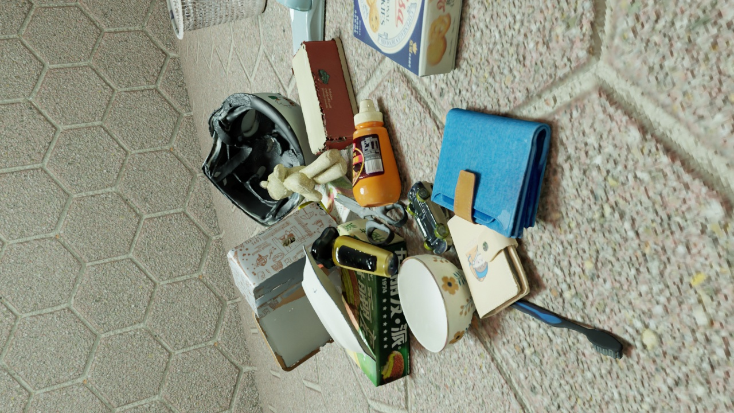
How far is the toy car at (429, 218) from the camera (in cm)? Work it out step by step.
Edge pixels: (414, 183), (446, 251)
Physical span ≈ 9.0 cm
Apparent span = √((446 − 414)² + (251 − 183)²) = 75 px
Focal length ≈ 530 px
Depth = focal length × physical span / apparent span = 530 × 9.0 / 75 = 63.6 cm
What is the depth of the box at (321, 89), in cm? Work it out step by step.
Edge pixels: (315, 41), (339, 150)
Physical span ≈ 17.8 cm
Apparent span = √((339 − 315)² + (150 − 41)²) = 112 px
Depth = focal length × physical span / apparent span = 530 × 17.8 / 112 = 84.2 cm
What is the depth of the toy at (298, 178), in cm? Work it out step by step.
Edge pixels: (260, 186), (345, 160)
Physical span ≈ 14.4 cm
Apparent span = √((345 − 260)² + (186 − 160)²) = 89 px
Depth = focal length × physical span / apparent span = 530 × 14.4 / 89 = 85.8 cm
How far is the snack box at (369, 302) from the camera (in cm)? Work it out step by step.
Edge pixels: (366, 219), (374, 385)
Physical span ≈ 25.9 cm
Apparent span = √((374 − 366)² + (385 − 219)²) = 166 px
Depth = focal length × physical span / apparent span = 530 × 25.9 / 166 = 82.7 cm
